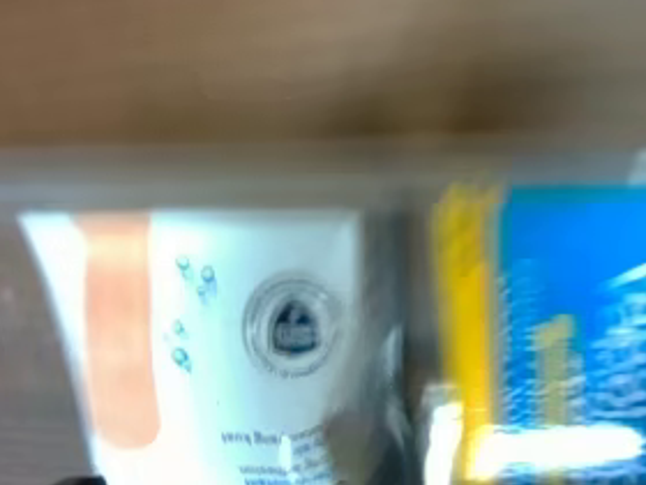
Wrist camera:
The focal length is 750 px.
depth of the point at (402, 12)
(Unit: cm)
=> 19 cm
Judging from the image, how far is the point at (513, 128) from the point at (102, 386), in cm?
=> 12 cm
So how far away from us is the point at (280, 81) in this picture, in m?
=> 0.20 m
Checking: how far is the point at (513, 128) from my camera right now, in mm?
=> 188 mm
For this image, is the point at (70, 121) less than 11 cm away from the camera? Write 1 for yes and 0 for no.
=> 0
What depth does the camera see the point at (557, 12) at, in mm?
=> 179 mm
